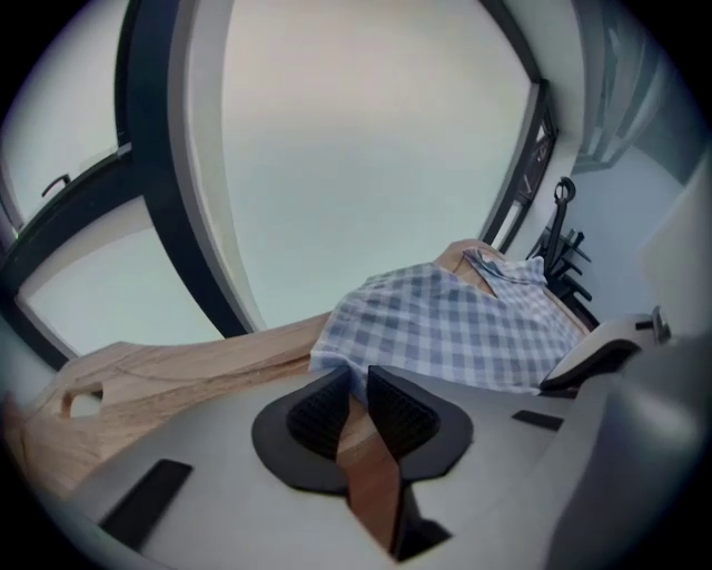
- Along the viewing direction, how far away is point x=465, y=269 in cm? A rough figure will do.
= 23
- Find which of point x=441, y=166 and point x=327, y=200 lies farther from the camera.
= point x=441, y=166
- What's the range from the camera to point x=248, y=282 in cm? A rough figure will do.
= 49
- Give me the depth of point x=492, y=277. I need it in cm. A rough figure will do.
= 22
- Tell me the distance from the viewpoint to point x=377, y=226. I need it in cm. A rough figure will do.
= 62
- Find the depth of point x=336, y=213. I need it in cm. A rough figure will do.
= 50
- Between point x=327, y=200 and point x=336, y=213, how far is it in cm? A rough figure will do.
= 5
